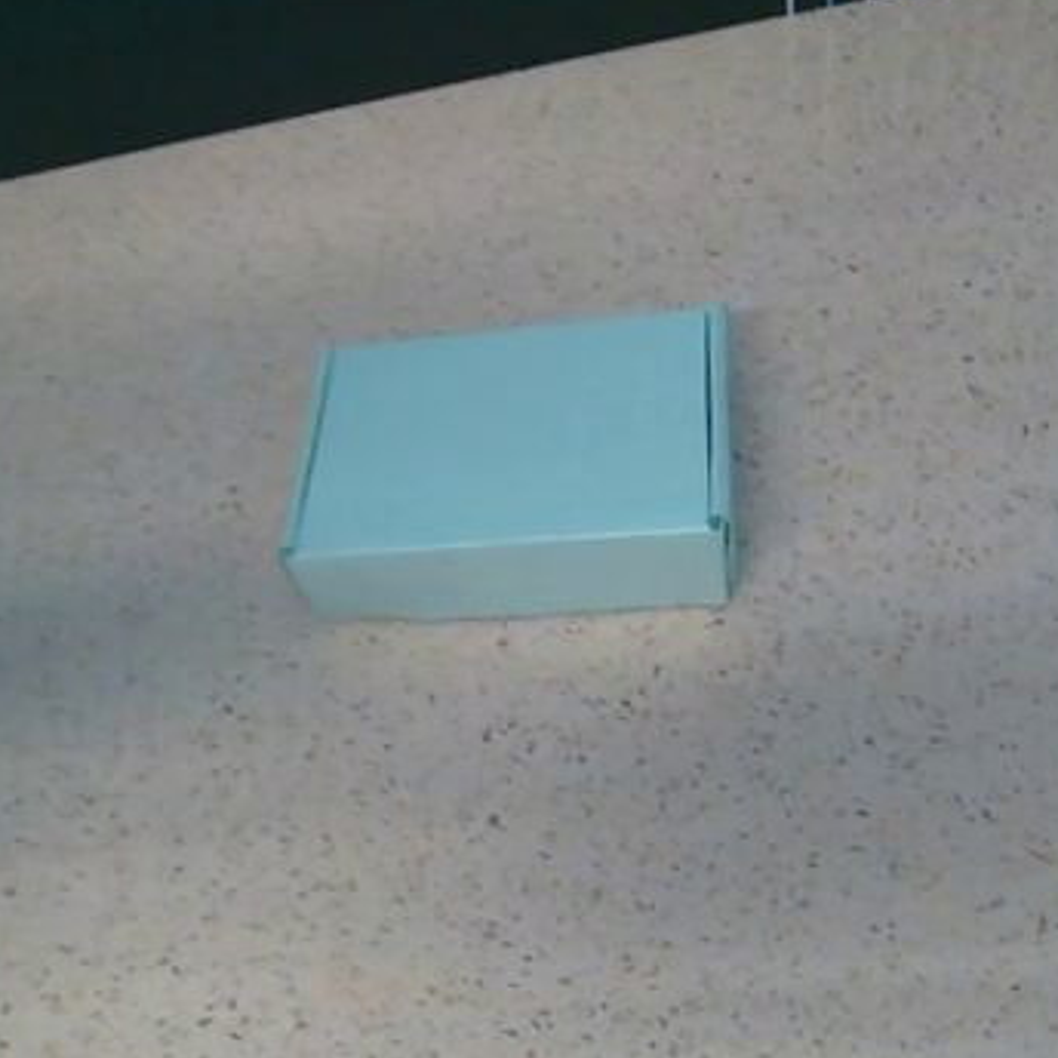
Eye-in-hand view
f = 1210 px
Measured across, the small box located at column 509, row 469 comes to 4.2 in.
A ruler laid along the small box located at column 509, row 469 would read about 6.0 in.
